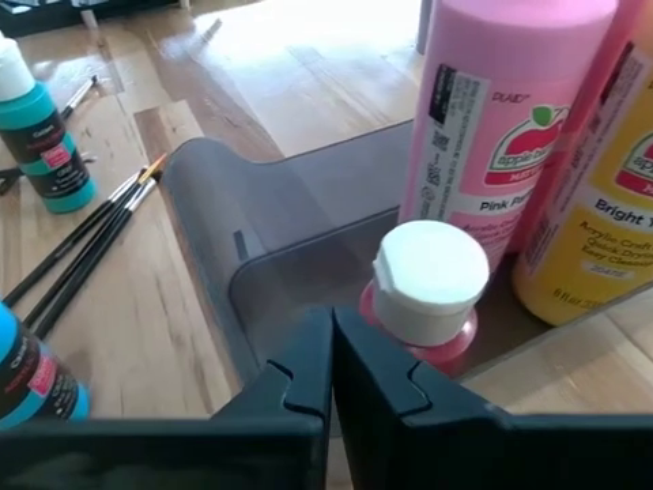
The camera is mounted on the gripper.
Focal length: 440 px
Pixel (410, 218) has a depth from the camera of 18.8 centimeters.
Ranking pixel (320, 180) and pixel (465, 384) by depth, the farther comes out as pixel (320, 180).
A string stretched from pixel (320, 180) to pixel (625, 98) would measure 17.5 centimeters.
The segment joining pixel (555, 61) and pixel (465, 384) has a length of 13.4 centimeters.
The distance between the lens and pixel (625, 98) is 14.2 centimeters.
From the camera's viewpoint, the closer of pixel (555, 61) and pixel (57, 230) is pixel (555, 61).
